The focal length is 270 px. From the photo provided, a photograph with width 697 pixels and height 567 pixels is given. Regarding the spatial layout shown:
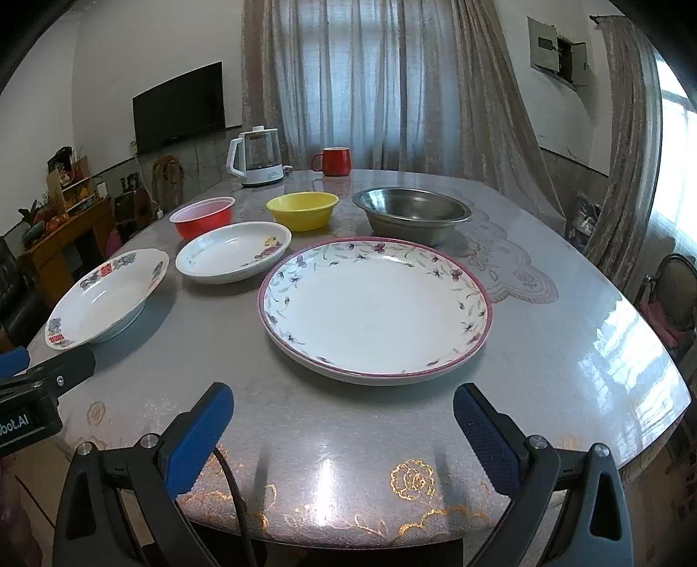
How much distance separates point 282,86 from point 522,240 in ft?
6.227

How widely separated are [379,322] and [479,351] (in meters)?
0.090

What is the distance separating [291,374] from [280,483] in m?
0.081

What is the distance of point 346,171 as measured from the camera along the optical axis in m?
0.739

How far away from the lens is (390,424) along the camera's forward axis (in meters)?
0.155

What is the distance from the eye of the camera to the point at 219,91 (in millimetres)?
1400

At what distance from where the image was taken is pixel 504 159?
137.2 cm

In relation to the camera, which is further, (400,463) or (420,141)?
(420,141)

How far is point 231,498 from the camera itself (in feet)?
0.367

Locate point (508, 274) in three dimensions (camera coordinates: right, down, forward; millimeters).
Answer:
(215, -37, 297)

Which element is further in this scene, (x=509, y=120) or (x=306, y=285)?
(x=509, y=120)

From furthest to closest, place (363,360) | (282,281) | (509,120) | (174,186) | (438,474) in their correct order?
1. (174,186)
2. (509,120)
3. (282,281)
4. (363,360)
5. (438,474)

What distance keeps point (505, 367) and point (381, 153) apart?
6.143 ft

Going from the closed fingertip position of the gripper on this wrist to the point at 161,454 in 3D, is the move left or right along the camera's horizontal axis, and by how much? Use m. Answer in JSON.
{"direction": "left", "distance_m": 0.052}

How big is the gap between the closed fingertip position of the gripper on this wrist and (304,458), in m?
0.060

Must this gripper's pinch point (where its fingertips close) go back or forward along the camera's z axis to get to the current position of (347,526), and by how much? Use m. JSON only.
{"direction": "back", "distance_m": 0.025}

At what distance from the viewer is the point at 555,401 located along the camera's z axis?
0.152 metres

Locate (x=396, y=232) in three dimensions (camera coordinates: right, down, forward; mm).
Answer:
(69, -92, 332)

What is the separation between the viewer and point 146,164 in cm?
171.3

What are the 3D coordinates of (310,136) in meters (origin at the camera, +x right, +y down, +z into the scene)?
(-0.227, -1.191, 1.627)

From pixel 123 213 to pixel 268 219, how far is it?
8.363ft

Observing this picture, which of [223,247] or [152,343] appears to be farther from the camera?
[223,247]

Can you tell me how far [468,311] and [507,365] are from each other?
61 mm

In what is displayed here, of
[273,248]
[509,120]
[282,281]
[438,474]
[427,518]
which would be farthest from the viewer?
[509,120]

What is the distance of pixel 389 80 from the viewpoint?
51.88 inches

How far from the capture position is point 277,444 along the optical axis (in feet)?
0.473

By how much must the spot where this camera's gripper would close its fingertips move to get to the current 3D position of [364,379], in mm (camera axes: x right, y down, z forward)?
(12, 8, 25)
